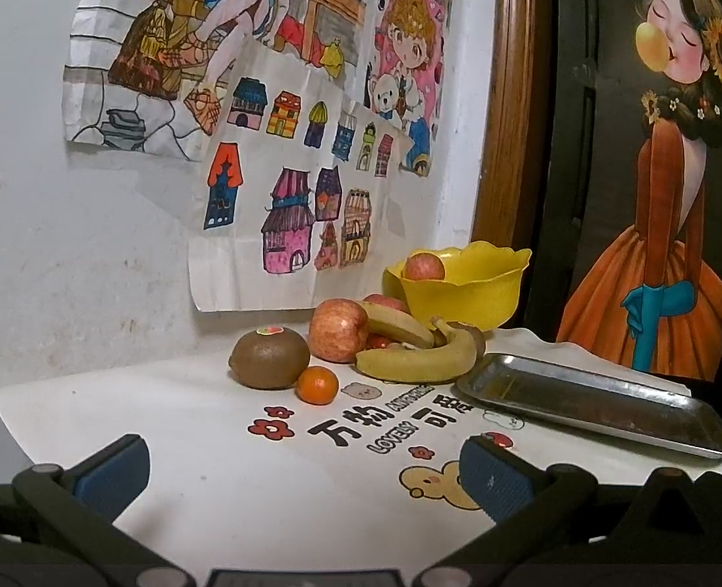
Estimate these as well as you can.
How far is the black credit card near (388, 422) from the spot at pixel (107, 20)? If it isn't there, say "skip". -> skip
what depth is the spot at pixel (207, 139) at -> ~395 mm
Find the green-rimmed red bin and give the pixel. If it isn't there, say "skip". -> skip
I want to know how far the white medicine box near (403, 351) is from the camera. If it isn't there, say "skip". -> skip
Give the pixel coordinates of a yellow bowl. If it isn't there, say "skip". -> (471, 293)
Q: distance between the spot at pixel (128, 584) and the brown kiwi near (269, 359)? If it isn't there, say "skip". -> ~328 mm
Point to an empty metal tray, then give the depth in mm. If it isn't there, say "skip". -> (588, 402), 491 mm
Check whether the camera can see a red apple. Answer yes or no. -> yes
